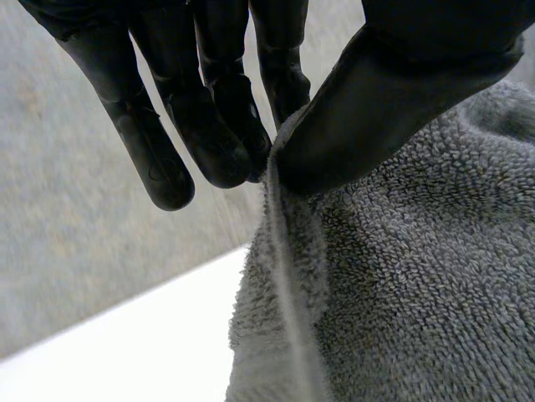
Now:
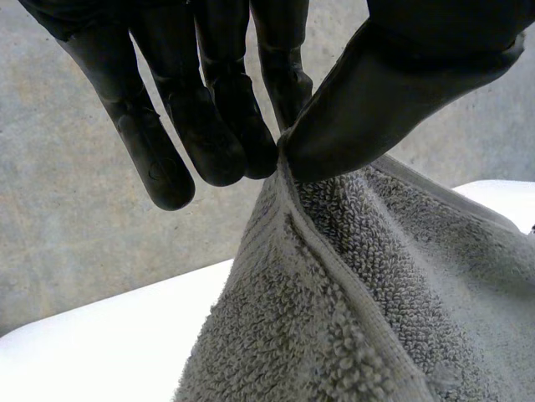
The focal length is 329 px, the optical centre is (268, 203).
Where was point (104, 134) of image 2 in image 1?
[29, 161]
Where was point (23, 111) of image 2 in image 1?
out of view
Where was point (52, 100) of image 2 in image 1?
out of view
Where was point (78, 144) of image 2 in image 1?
[2, 175]
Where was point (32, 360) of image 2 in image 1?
out of view
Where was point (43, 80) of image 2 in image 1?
out of view
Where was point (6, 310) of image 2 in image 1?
out of view
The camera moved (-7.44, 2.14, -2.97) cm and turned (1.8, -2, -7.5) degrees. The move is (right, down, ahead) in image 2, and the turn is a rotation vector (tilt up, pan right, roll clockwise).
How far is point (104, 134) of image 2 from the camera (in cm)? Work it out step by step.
In image 1: (29, 161)
Lens distortion: small
With the camera's turn undone = (29, 161) rotated by (-1.8, 2, 7.5) degrees = (54, 143)
Shift in x = 54 - 104 = -50 px
Pixels from centre = 54 - 268 = -214 px
Depth = (focal length * move right - pixels from centre * move ahead) / shift = (329 * (-7.44) - (-214) * (-2.97)) / (-50) = (-2447.76 - 635.58) / (-50) = -3083.34 / (-50) = 61.7 cm
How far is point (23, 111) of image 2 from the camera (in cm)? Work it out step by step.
In image 1: out of view, so can't triangulate
Estimated depth ≈ 56.6 cm
